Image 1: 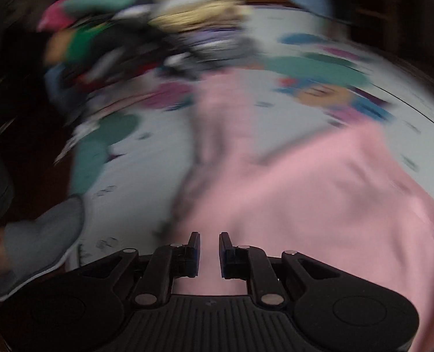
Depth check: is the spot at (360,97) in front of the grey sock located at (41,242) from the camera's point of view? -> No
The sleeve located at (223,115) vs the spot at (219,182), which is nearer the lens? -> The spot at (219,182)
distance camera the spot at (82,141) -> 0.446 m
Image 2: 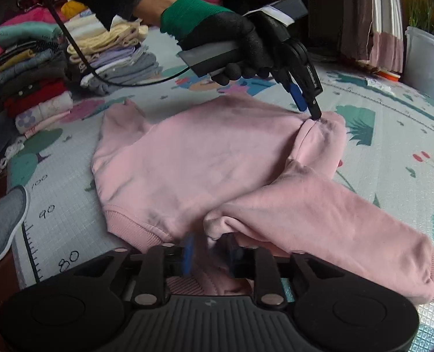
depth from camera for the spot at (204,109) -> 0.373 m
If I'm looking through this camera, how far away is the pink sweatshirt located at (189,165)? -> 0.268 m
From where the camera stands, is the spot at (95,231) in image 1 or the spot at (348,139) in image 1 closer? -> The spot at (95,231) in image 1
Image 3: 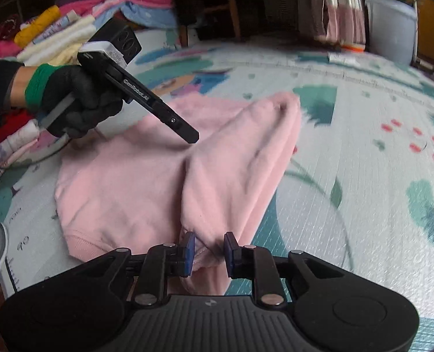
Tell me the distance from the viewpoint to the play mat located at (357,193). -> 0.200 m
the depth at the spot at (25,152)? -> 0.456 m
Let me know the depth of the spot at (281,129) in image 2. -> 0.301 m
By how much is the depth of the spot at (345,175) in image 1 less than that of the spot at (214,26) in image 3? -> 1.005 m
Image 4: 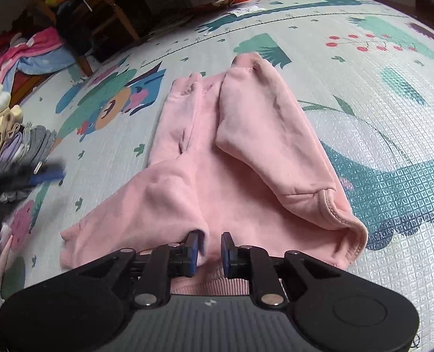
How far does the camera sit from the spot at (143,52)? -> 0.753 m
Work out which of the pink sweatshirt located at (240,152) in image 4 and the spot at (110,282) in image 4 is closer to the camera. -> The spot at (110,282) in image 4
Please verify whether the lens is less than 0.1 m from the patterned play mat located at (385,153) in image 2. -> No
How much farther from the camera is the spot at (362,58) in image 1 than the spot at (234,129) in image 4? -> 0.401 m
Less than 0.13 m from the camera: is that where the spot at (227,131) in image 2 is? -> No
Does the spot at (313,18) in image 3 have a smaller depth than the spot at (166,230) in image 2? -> No
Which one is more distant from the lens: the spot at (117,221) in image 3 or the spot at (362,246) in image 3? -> The spot at (117,221) in image 3
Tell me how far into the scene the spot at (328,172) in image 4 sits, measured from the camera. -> 0.160 m
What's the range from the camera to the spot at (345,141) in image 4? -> 0.202 m
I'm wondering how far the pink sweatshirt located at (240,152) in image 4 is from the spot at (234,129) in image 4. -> 0.035 m
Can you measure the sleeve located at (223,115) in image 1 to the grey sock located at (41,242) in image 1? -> 0.379 m
